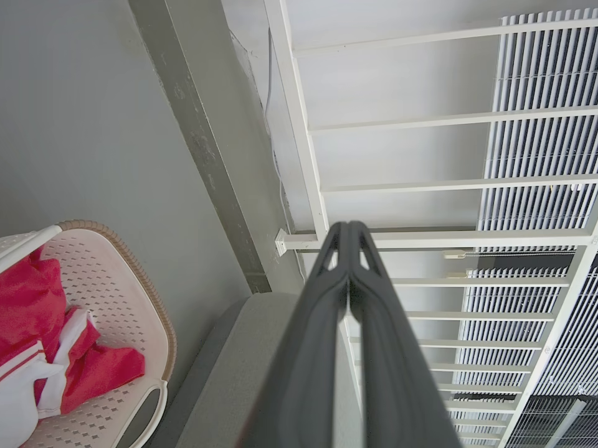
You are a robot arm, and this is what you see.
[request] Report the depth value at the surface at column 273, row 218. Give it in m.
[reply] 1.026 m
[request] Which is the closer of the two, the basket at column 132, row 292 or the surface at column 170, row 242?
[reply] the basket at column 132, row 292
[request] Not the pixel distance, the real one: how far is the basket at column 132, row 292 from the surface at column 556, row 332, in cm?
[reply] 127.1 cm
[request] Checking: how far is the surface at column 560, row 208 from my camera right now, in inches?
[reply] 31.1 in
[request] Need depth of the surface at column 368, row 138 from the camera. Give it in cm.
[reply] 99.1 cm
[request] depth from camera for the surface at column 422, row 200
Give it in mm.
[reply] 1055 mm
